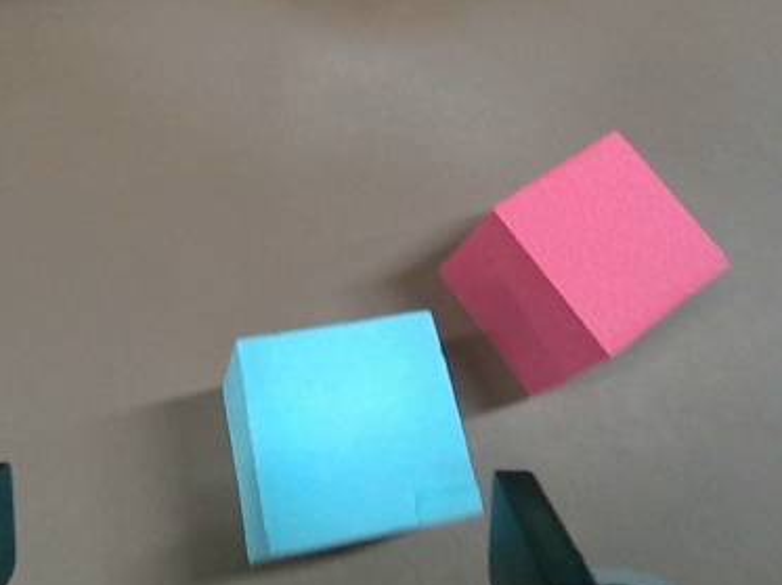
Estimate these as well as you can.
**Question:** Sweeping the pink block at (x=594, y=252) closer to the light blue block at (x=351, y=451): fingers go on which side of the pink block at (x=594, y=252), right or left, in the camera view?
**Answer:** Right

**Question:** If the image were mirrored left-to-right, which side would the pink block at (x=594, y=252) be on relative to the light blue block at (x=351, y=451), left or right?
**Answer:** Left

